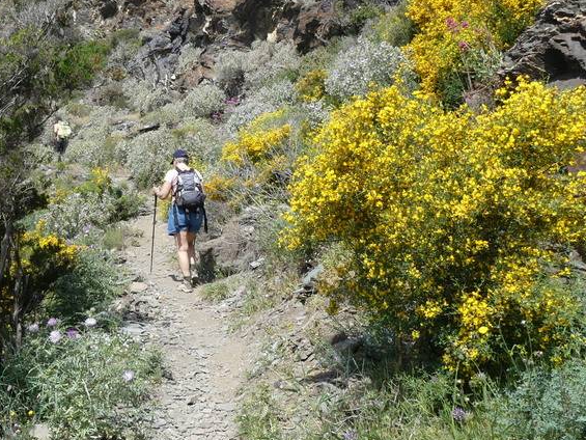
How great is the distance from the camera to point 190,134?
15.1 meters

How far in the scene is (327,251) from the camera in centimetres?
650

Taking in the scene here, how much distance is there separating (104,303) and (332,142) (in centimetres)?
381

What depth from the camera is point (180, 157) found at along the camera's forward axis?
27.5 feet

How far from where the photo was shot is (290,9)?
1884cm

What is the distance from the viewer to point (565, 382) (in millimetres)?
3642

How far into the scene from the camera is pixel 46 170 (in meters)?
13.8

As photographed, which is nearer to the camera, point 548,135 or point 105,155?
point 548,135

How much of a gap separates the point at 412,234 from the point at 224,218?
6.06 m

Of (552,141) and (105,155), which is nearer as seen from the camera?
(552,141)

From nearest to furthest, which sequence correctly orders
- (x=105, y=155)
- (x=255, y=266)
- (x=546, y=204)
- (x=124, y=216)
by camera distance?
(x=546, y=204)
(x=255, y=266)
(x=124, y=216)
(x=105, y=155)

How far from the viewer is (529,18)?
8906 millimetres

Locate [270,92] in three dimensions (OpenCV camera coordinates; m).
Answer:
(-0.59, -3.15, 14.61)

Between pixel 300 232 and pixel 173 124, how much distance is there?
13701 millimetres

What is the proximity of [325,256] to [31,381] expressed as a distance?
3.10m

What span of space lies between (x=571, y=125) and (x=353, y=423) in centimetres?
243

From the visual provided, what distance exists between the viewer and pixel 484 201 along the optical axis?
3.97 meters

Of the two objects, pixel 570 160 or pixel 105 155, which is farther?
pixel 105 155

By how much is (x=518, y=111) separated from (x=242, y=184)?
610 cm

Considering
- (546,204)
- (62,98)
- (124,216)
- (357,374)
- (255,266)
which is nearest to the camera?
(546,204)

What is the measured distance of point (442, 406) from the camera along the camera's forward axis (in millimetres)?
4063

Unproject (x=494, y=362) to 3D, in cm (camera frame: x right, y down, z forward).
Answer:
(127, 90, 409)

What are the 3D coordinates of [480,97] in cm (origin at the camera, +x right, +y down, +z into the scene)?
(242, -162, 807)
